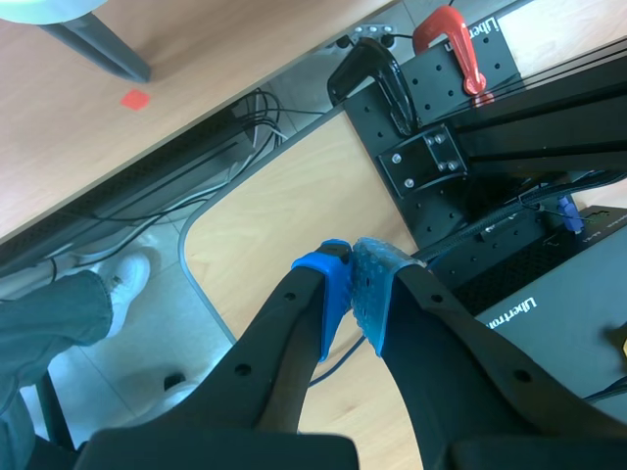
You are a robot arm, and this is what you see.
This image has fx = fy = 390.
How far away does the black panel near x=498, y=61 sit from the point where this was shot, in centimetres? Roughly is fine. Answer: The camera is 42 centimetres from the black panel near x=498, y=61.
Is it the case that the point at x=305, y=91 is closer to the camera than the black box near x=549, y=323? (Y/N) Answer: N
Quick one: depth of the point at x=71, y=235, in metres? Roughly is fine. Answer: Somewhere near 0.62 metres.
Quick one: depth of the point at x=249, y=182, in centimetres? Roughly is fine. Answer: Close to 42 centimetres.
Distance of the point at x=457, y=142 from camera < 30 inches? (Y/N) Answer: Y
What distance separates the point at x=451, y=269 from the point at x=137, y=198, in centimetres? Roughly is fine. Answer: ~49 centimetres
